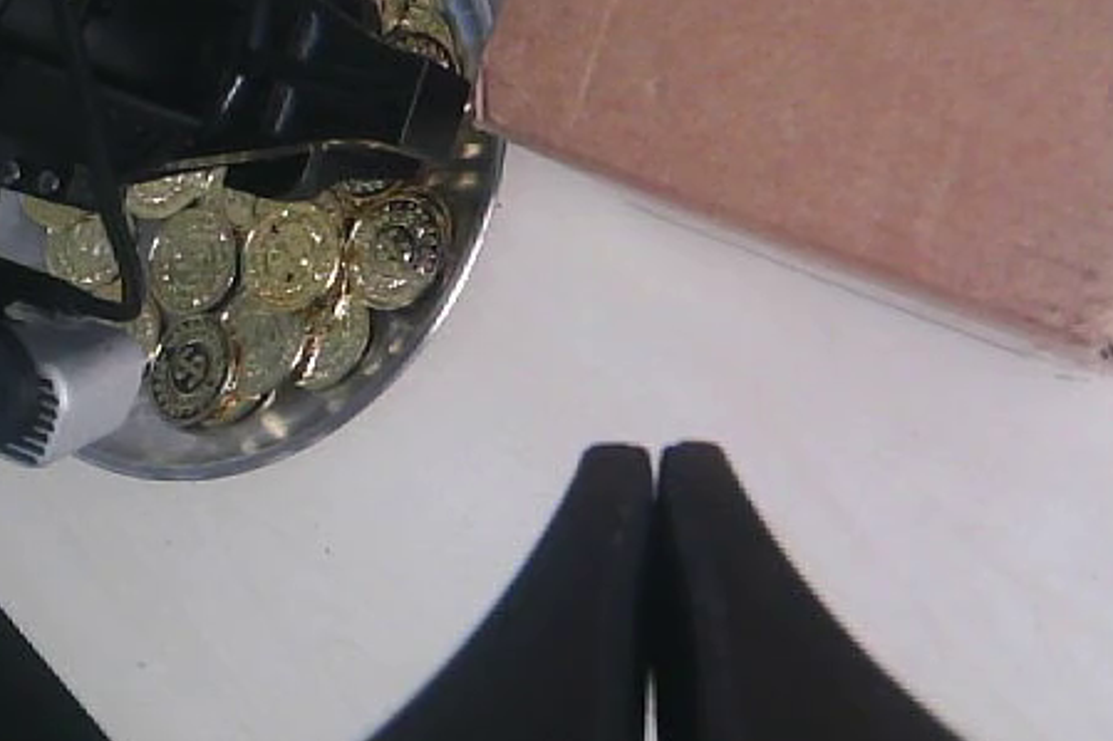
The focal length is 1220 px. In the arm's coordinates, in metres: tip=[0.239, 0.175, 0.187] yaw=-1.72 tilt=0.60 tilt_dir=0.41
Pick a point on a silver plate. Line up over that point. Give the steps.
Silver plate: at (147, 447)
Going straight down, the gripper lands at: (917, 440)
Gap right in the picture: about -0.236 m
Gap up in the picture: about -0.009 m
Picture right, in the arm's axes = (cos(yaw), sin(yaw)) = (cos(-1.72), sin(-1.72)) = (-0.149, -0.989)
Picture up, in the arm's axes = (-sin(yaw), cos(yaw)) = (0.989, -0.149)
Move = gap right * picture right + gap up * picture up = -0.236 * (-0.149, -0.989) + (-0.009) * (0.989, -0.149) = (0.026, 0.235) m
Goal = tip + move = (0.239, 0.175) + (0.026, 0.235) = (0.265, 0.410) m
Length of the move = sqrt(0.026^2 + 0.235^2) = 0.236 m
Already lined up (within 0.02 m)? 0.236 >= 0.02, so no
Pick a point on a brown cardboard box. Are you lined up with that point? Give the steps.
Brown cardboard box: at (953, 75)
Going straight down, the gripper lands at: (917, 440)
Gap right in the picture: about 0.020 m
Gap up in the picture: about 0.072 m
Picture right, in the arm's axes = (cos(yaw), sin(yaw)) = (cos(-1.72), sin(-1.72)) = (-0.149, -0.989)
Picture up, in the arm's axes = (-sin(yaw), cos(yaw)) = (0.989, -0.149)
Move = gap right * picture right + gap up * picture up = 0.020 * (-0.149, -0.989) + 0.072 * (0.989, -0.149) = (0.068, -0.031) m
Goal = tip + move = (0.239, 0.175) + (0.068, -0.031) = (0.307, 0.144) m
Length of the move = sqrt(0.068^2 + (-0.031)^2) = 0.075 m
Lined up (within 0.02 m)? 0.075 >= 0.02, so no
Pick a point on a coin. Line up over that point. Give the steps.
Coin: at (197, 244)
Going straight down, the gripper lands at: (917, 440)
Gap right in the picture: about -0.226 m
Gap up in the picture: about 0.055 m
Picture right, in the arm's axes = (cos(yaw), sin(yaw)) = (cos(-1.72), sin(-1.72)) = (-0.149, -0.989)
Picture up, in the arm's axes = (-sin(yaw), cos(yaw)) = (0.989, -0.149)
Move = gap right * picture right + gap up * picture up = -0.226 * (-0.149, -0.989) + 0.055 * (0.989, -0.149) = (0.088, 0.215) m
Goal = tip + move = (0.239, 0.175) + (0.088, 0.215) = (0.327, 0.390) m
Length of the move = sqrt(0.088^2 + 0.215^2) = 0.232 m
Already lined up (within 0.02 m)? 0.232 >= 0.02, so no
